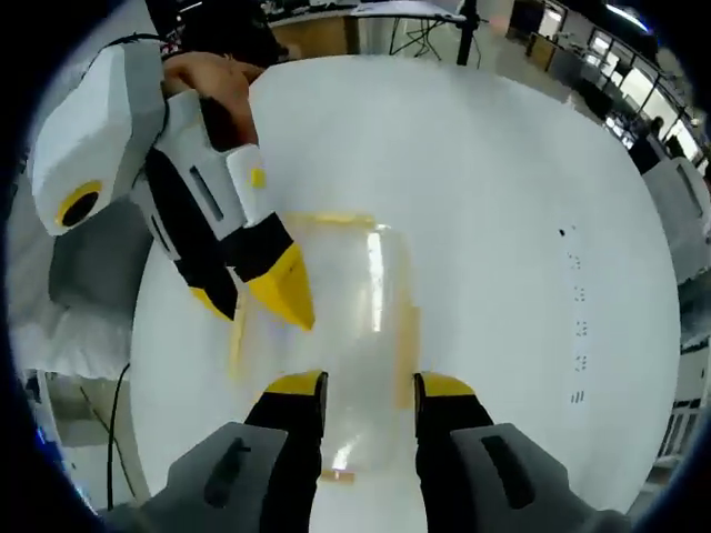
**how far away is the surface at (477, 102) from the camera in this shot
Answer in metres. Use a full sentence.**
The depth of the surface at (477, 102) is 0.326 metres.

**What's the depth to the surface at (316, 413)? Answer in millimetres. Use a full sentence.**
The distance between the lens and the surface at (316, 413) is 72 millimetres.

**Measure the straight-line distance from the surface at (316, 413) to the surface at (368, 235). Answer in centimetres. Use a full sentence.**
Taking depth into account, the surface at (316, 413) and the surface at (368, 235) are 18.7 centimetres apart.

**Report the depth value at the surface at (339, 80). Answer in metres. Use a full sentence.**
The surface at (339, 80) is at a depth of 0.358 metres.

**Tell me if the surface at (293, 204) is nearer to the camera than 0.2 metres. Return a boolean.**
False

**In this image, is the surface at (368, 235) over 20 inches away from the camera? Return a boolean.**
False

